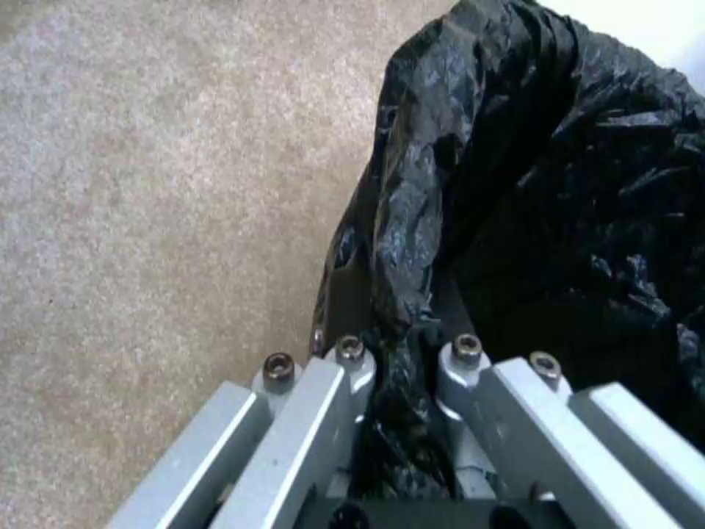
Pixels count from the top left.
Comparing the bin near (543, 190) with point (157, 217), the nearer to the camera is the bin near (543, 190).
